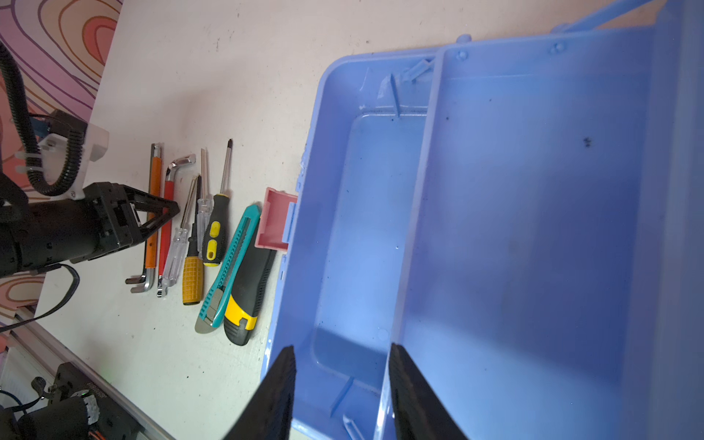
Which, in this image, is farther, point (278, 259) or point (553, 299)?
point (278, 259)

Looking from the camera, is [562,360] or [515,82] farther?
[515,82]

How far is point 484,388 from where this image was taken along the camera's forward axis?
0.137 m

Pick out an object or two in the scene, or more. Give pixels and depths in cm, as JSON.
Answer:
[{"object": "blue tray", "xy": [514, 228], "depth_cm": 14.1}, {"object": "screwdrivers", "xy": [213, 228], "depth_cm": 30.0}]

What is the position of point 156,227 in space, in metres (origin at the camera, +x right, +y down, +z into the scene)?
(-0.231, 0.011, 0.313)

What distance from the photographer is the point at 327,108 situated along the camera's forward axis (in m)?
0.217

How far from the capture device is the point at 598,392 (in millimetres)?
121

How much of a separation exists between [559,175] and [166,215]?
0.404 metres

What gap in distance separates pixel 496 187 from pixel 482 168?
0.52 inches

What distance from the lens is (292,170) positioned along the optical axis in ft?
0.966

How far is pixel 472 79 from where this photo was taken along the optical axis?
0.157 m

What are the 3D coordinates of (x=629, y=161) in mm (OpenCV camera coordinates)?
(150, -28, 127)

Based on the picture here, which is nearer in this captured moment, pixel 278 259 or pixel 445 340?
pixel 445 340

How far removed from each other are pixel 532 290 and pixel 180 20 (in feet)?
1.937

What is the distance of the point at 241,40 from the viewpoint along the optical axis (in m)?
0.359

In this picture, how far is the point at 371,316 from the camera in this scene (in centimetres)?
23.4

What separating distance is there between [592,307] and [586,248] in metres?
0.028

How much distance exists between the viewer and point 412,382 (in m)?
0.072
